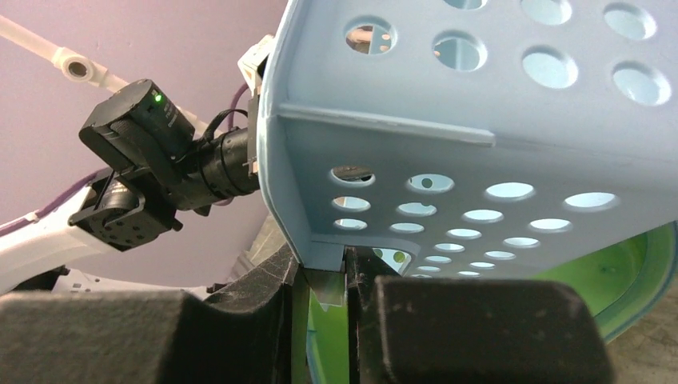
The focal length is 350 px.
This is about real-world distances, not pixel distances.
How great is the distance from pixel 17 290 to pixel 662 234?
615 millimetres

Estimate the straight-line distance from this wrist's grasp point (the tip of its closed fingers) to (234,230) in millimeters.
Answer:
756

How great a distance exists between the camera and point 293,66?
0.226 ft

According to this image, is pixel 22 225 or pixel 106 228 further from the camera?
pixel 22 225

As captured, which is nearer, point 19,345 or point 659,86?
point 19,345

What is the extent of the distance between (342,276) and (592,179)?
0.078m

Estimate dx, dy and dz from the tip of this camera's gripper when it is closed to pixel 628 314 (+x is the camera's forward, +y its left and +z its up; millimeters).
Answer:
(72, -188, -61)

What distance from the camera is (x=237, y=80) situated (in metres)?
0.781

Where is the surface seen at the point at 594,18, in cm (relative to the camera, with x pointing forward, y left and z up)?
(8.2, -6.0, 4.1)

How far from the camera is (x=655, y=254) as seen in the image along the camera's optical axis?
22.6cm

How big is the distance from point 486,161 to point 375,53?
0.112 feet

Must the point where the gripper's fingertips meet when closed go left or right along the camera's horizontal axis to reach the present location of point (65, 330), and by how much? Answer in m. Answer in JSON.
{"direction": "left", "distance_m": 0.019}

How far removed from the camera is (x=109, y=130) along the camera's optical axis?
0.825 ft

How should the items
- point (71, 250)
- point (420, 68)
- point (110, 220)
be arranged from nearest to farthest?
point (420, 68), point (110, 220), point (71, 250)

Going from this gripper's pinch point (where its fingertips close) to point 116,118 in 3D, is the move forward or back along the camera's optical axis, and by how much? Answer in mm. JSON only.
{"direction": "forward", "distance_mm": 97}

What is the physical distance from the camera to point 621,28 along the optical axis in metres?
0.084

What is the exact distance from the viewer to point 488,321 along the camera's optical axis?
3.1 cm

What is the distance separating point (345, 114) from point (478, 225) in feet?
0.230

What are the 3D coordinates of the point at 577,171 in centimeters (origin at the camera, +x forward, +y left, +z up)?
(7.9, -5.3, 0.4)

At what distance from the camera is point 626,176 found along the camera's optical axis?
0.079 metres

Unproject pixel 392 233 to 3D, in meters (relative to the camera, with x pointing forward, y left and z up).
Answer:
(0.123, -0.017, -0.015)

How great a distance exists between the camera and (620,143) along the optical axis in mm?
75

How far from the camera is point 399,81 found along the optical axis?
0.232 feet

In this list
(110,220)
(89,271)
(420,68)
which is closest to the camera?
(420,68)

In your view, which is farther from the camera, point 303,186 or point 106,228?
point 106,228

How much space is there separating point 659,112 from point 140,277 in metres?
0.874

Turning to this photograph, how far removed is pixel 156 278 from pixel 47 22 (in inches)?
20.69
